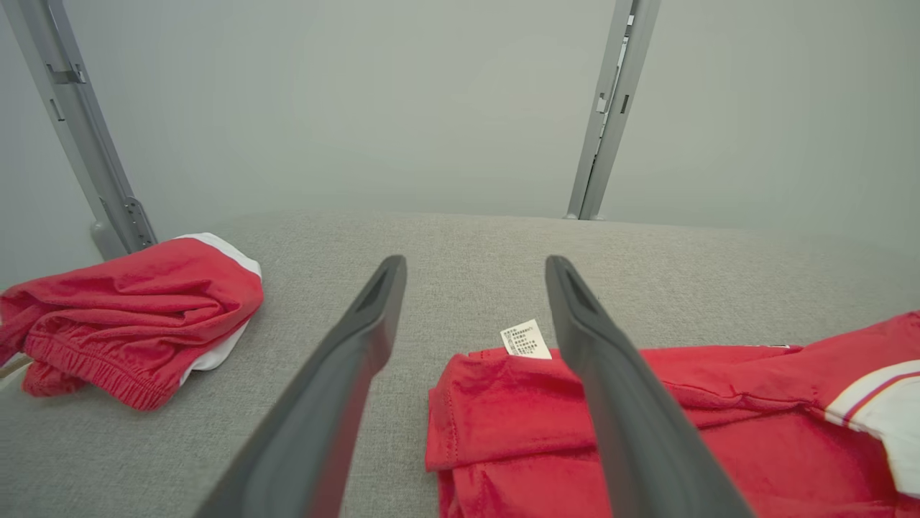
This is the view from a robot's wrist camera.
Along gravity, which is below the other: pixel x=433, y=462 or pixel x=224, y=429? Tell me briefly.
It's pixel x=224, y=429.

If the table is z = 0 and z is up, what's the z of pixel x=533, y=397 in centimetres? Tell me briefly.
It's 2.7 centimetres up.

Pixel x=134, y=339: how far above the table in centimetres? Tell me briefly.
It's 3.9 centimetres up.

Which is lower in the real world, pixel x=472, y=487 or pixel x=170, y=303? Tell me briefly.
It's pixel x=472, y=487.

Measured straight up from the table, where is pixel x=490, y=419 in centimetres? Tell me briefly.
It's 2.9 centimetres up.

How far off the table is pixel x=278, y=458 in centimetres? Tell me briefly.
It's 15.4 centimetres up.

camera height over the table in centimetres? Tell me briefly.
The camera is at 21.2 centimetres.

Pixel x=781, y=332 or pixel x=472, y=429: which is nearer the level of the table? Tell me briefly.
Pixel x=781, y=332 is lower.

